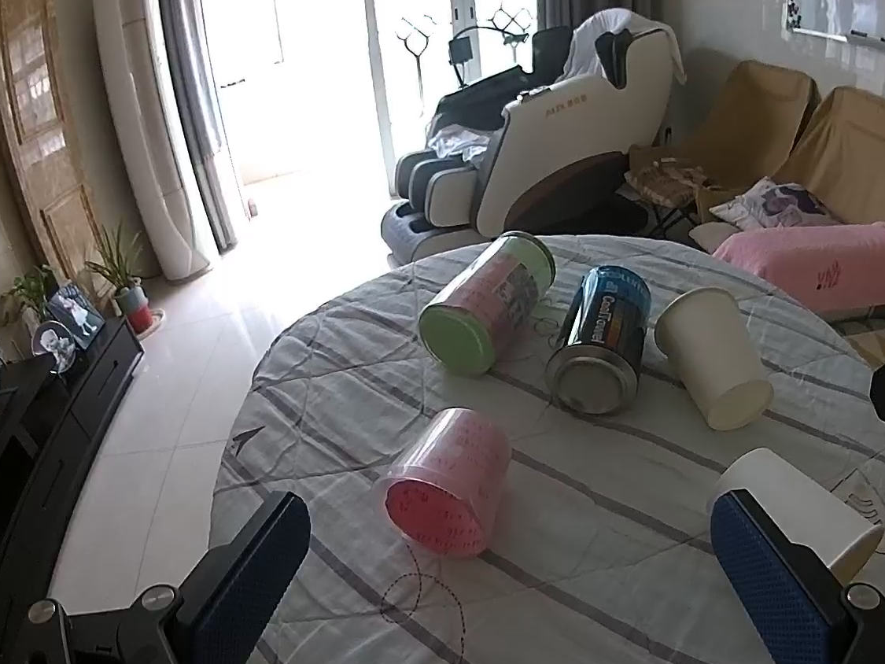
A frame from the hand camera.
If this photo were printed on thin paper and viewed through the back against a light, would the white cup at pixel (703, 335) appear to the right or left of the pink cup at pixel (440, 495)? left
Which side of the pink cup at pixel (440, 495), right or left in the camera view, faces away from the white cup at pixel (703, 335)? left
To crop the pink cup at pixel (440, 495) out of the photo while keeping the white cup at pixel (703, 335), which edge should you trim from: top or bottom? bottom
